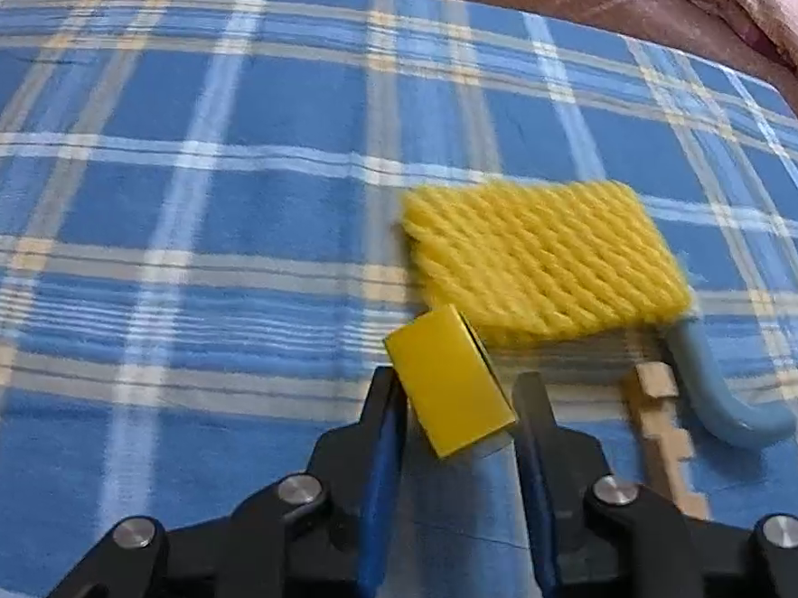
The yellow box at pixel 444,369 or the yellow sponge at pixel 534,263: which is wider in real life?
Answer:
yellow sponge
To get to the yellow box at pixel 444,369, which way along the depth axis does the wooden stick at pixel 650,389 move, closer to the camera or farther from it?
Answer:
closer
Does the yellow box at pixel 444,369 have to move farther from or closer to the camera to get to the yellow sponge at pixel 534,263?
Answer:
farther
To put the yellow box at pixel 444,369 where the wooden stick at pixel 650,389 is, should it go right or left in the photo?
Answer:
right
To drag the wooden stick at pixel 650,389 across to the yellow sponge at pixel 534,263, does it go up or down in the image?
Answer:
up
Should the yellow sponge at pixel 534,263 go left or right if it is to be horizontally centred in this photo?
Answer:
left
